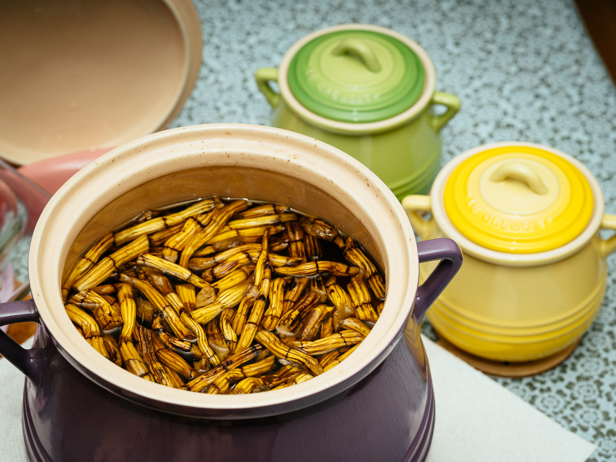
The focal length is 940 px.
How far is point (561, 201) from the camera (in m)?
0.55
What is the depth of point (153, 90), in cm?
64.2
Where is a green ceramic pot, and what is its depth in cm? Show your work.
Location: (364, 99)
Opposite edges: (286, 54), (440, 148)
Apparent span = √((440 - 286)² + (148 - 54)²) = 180 px
Real span ≈ 11.8 cm
Depth = focal length · real span / apparent span = 940 · 11.8 / 180 = 61.6 cm
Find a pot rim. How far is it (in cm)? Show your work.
Location: (222, 154)
Opposite edges: (31, 249), (416, 256)
Apparent span = √((416 - 31)² + (256 - 249)²) = 385 px
Real span ≈ 16.7 cm
Depth = focal length · real span / apparent span = 940 · 16.7 / 385 = 40.8 cm
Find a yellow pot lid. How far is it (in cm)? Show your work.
Location: (518, 199)
Opposite edges: (443, 194), (592, 205)
Apparent span = √((592 - 443)² + (205 - 194)²) = 149 px
Real span ≈ 8.7 cm
Depth = focal length · real span / apparent span = 940 · 8.7 / 149 = 54.9 cm
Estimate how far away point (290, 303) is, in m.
0.45
